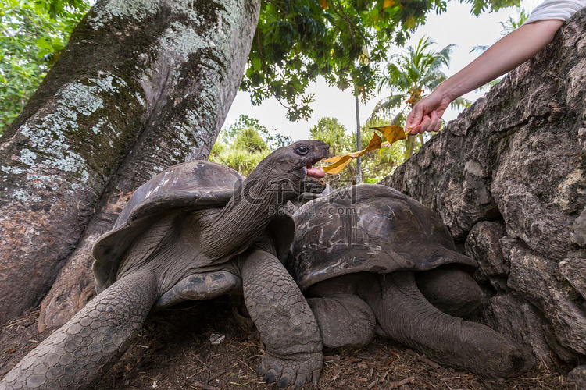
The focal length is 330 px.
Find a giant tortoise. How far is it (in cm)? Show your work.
Pixel: (392, 280)
Endpoints: (298, 210), (521, 371)
Apparent span = √((521 - 298)² + (371 - 210)²) = 275 px
Actual span ≈ 88.0 cm
Distance from the camera = focal length · actual span / apparent span = 330 · 88.0 / 275 = 105.6 cm
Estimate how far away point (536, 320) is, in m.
0.885
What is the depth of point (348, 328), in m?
0.952
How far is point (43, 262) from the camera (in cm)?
119.4
